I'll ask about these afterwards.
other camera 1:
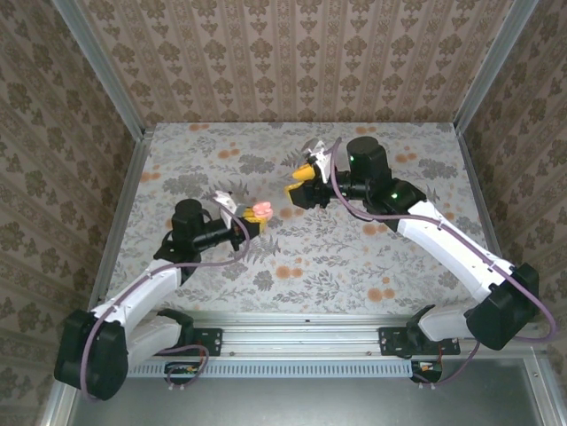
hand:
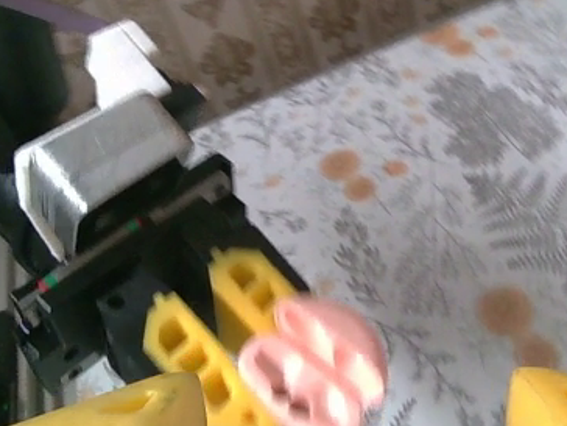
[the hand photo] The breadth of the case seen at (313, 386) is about 1.7 in.
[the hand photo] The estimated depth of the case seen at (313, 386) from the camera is 7.9 in.
